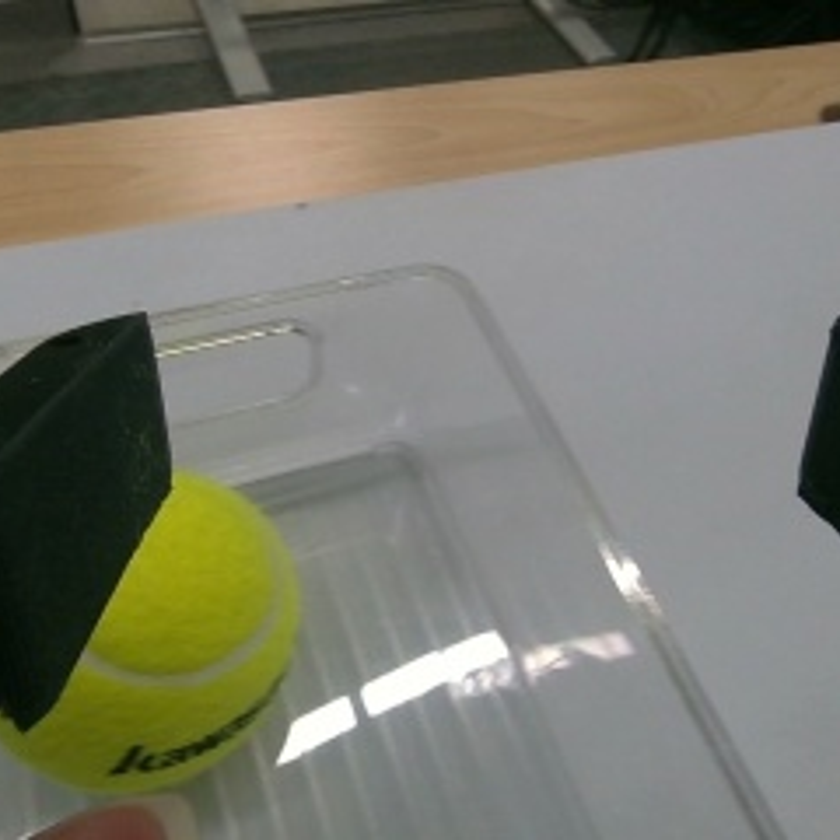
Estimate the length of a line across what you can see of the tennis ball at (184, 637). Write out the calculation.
True size ≈ 5.8 cm
Endpoints: (73, 781), (271, 527)
Apparent size = √((271 − 73)² + (781 − 527)²) = 322 px
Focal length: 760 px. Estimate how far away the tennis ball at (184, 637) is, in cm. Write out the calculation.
Distance = focal length × true size / apparent size = 760 × 5.8 / 322 = 13.7 cm
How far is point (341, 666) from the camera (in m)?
0.199
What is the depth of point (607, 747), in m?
0.198
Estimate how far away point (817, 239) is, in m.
0.343
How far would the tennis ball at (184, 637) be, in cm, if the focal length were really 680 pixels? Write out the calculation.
Distance = focal length × true size / apparent size = 680 × 5.8 / 322 = 12.2 cm
